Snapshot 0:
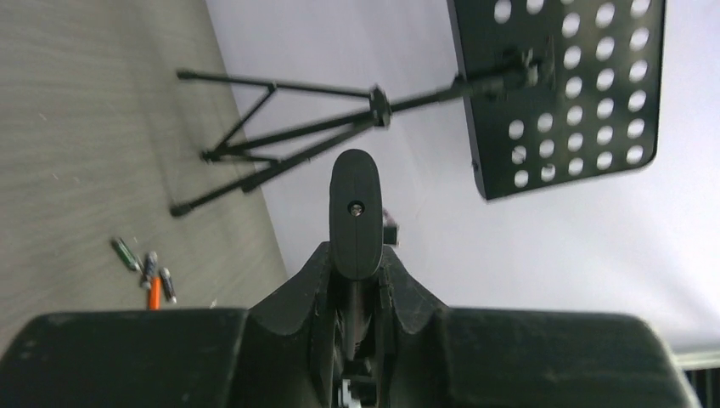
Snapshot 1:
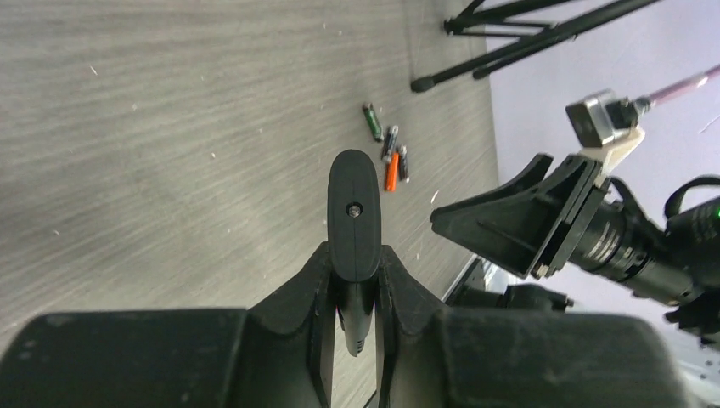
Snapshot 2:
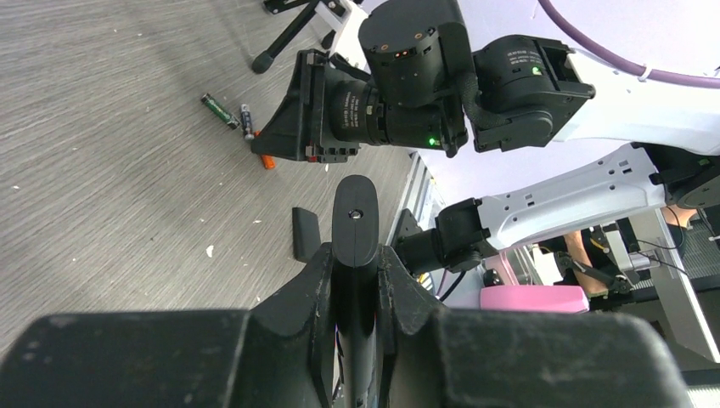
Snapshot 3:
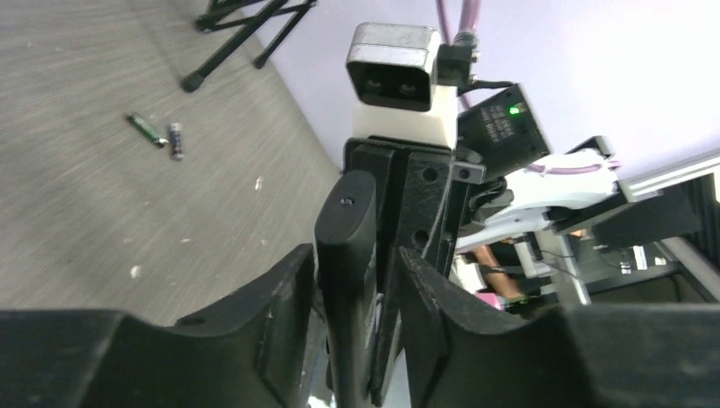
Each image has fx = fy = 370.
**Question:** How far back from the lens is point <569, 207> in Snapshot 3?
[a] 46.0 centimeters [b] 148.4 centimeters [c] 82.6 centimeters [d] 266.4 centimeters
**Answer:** [a]

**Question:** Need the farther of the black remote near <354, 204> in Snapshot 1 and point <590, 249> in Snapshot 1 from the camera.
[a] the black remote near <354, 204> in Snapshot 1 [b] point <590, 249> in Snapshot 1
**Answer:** [b]

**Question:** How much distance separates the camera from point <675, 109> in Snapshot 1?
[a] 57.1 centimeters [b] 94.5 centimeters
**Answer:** [a]

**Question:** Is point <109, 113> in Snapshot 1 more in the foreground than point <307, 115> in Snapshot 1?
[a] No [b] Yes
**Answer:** [b]

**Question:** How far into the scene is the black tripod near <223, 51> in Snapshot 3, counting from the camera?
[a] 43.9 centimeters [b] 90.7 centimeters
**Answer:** [a]

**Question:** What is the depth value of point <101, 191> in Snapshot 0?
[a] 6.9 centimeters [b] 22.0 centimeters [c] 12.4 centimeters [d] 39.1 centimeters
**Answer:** [d]

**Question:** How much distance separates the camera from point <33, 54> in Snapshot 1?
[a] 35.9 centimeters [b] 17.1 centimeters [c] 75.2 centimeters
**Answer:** [b]

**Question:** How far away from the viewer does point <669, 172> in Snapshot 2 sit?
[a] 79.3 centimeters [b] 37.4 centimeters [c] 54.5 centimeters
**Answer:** [b]

